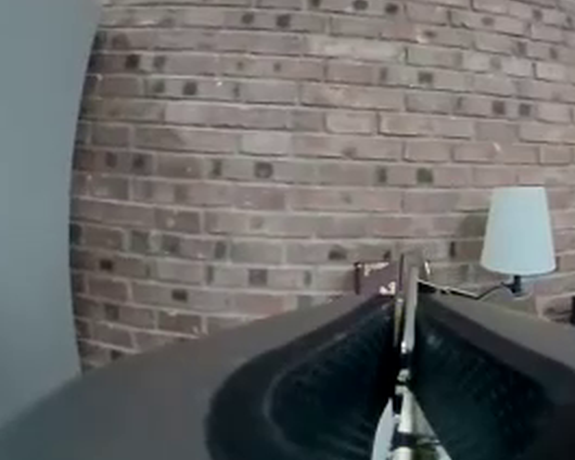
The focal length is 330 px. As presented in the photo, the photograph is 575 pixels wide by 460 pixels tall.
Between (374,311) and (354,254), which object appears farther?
(354,254)

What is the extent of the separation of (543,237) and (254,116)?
2.165 feet

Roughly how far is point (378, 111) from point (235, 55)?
0.356 metres

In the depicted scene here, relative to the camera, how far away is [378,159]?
2.268 ft

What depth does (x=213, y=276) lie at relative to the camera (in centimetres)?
77.5

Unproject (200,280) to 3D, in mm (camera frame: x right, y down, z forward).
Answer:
(-192, 115, 779)

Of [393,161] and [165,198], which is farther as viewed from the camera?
[165,198]

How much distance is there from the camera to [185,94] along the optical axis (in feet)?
2.361

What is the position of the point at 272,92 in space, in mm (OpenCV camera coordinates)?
(-45, -299, 695)

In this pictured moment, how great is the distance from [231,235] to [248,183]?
0.119 metres

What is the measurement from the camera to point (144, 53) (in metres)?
0.718

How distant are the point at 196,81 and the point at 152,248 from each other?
386 mm

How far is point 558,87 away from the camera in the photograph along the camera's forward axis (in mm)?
599

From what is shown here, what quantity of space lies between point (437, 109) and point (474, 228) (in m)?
0.301

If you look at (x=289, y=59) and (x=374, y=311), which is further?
(x=289, y=59)

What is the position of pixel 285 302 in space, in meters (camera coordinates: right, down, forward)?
(-0.007, 0.160, 0.765)

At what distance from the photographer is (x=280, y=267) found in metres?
0.753

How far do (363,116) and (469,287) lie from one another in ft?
1.580

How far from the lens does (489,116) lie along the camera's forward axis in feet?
2.102

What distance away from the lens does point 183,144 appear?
2.418 ft

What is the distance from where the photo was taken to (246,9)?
0.671 meters
